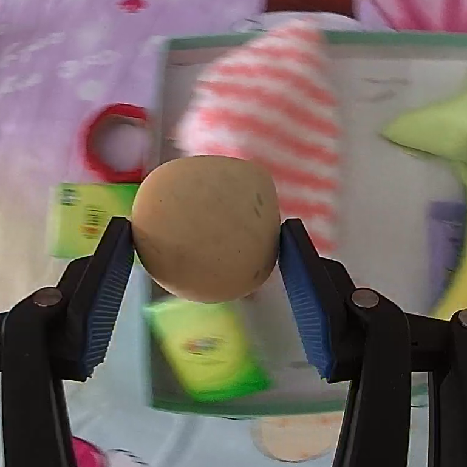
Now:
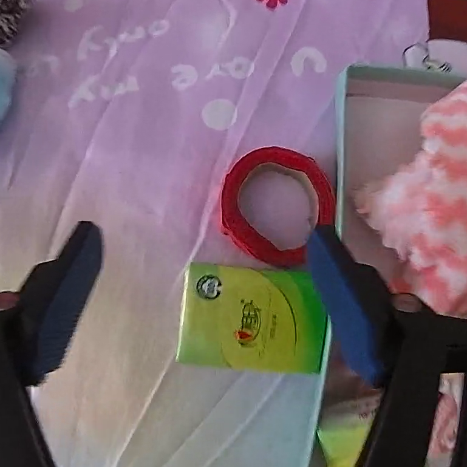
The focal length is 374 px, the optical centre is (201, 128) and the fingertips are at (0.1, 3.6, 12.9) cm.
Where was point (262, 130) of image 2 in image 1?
[117, 96]
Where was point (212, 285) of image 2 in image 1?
[70, 198]
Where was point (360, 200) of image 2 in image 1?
[172, 131]
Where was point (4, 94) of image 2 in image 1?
out of view
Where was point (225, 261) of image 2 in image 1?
[82, 182]
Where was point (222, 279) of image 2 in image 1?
[77, 194]
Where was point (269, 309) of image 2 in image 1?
[105, 209]
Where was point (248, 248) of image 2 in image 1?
[97, 172]
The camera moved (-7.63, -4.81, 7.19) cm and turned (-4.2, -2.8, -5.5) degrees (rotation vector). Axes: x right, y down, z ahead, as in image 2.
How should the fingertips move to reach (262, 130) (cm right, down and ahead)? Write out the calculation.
Same point in image 1: (117, 96)
Lens distortion: small
Without the rotation = (117, 96) rotated by (4.2, 2.8, 5.5) degrees = (140, 62)
Shift in x = 140 − 262 = -122 px
Pixels from centre = 140 − 201 = -61 px
Depth = (focal length × move right − pixels from centre × move ahead) ÷ shift = (374 × (-7.63) − (-61) × 7.19) ÷ (-122) = (-2853.62 − (-438.59)) ÷ (-122) = -2415.03 ÷ (-122) = 19.8 cm
Right of the camera = (x − centre x) × depth ÷ focal length = (262 − 201) × 19.8 ÷ 374 = 3.2 cm
Down from the camera = (y − centre y) × depth ÷ focal length = (130 − 128) × 19.8 ÷ 374 = 0.1 cm
From the fingertips = (right, down, depth) − fingertips = (3.2, 0.1, 19.8) − (0.1, 3.6, 12.9) = (3.1, -3.5, 6.9) cm
Is that point where the fingertips would close? no
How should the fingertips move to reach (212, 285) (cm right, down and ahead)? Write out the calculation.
Same point in image 1: (70, 198)
Lens distortion: significant, but it mostly cancels in the depth
Without the rotation = (70, 198) rotated by (4.2, 2.8, 5.5) degrees = (87, 157)
Shift in y = 157 − 285 = -128 px
Pixels from centre = 157 − 128 = 29 px
Depth = (focal length × move down − pixels from centre × move ahead) ÷ shift = (374 × (-4.81) − 29 × 7.19) ÷ (-128) = (-1798.94 − 208.51) ÷ (-128) = -2007.45 ÷ (-128) = 15.7 cm
Right of the camera ≈ 0.5 cm
Down from the camera ≈ 7.0 cm
From the fingertips = (right, down, depth) − fingertips = (0.5, 7.0, 15.7) − (0.1, 3.6, 12.9) = (0.4, 3.4, 2.8) cm
Is that point where the fingertips would close? no
